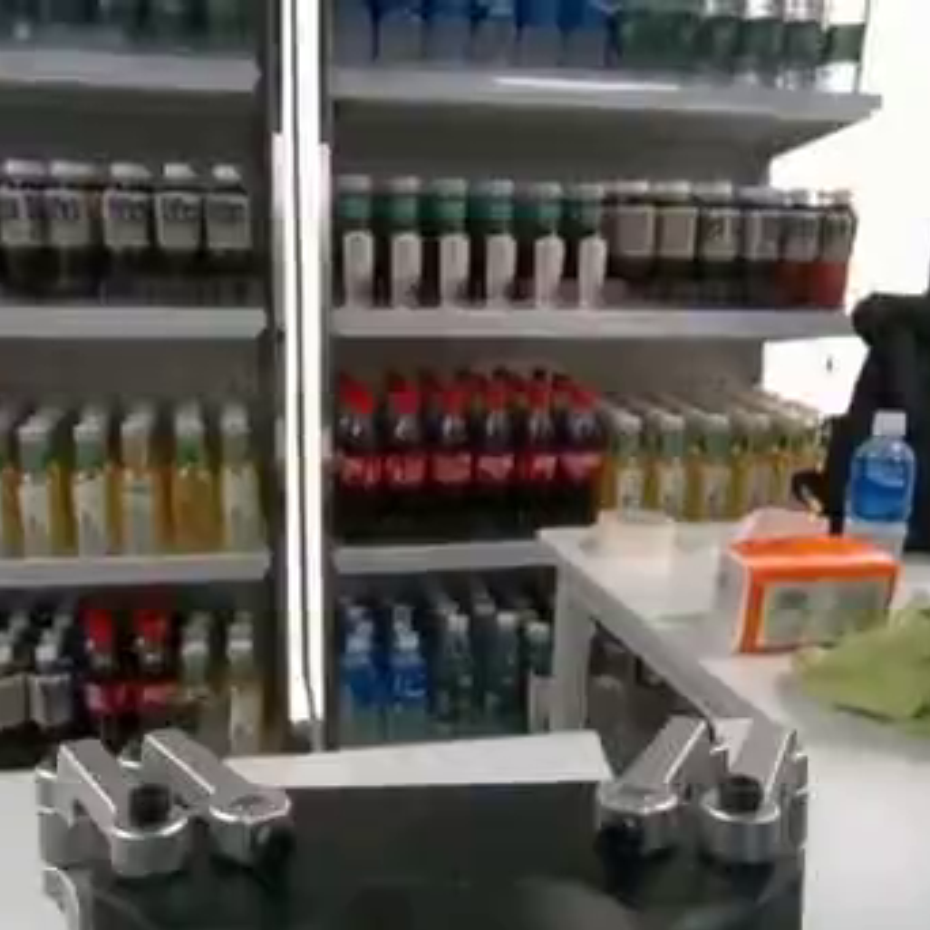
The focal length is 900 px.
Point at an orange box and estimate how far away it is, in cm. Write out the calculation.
Position in the image: (808, 586)
Edge pixels: (719, 594), (890, 594)
Size in pixels = 890 − 719 = 171 px
True size ≈ 15.5 cm
Distance from the camera = focal length × true size / size in pixels = 900 × 15.5 / 171 = 81.6 cm
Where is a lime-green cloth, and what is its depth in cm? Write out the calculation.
Position in the image: (917, 673)
Edge pixels: (894, 615), (916, 732)
Size in pixels = √((916 − 894)² + (732 − 615)²) = 119 px
True size ≈ 9.4 cm
Distance from the camera = focal length × true size / size in pixels = 900 × 9.4 / 119 = 71.1 cm
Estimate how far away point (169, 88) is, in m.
1.285
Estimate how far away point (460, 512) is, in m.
1.445
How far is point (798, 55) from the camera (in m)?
1.419
